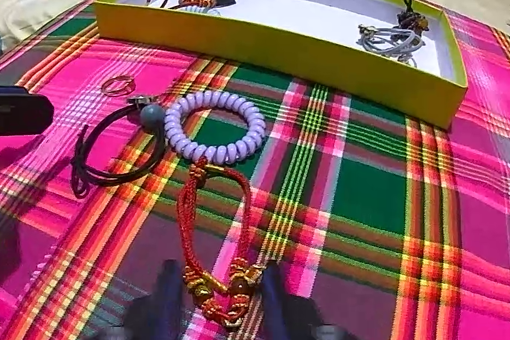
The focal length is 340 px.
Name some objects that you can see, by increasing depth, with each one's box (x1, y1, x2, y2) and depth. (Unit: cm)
red braided bracelet: [177, 156, 262, 330], 12.2 cm
black cord bracelet: [71, 97, 166, 199], 15.5 cm
purple spiral hair tie: [165, 91, 266, 166], 15.7 cm
silver bracelet: [359, 25, 425, 66], 19.6 cm
gold ring: [100, 74, 136, 97], 20.6 cm

